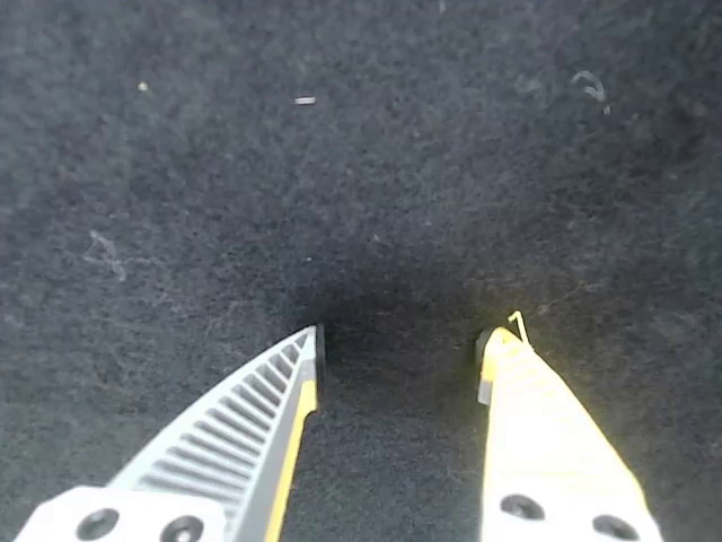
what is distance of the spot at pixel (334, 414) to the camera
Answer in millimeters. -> 128 mm
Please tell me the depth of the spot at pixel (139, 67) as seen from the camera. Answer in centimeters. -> 8.5 cm
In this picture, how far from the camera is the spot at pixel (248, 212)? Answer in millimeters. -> 99 mm
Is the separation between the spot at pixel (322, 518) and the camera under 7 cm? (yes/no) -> no
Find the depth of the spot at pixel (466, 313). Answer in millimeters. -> 111 mm
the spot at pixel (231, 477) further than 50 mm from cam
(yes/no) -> yes
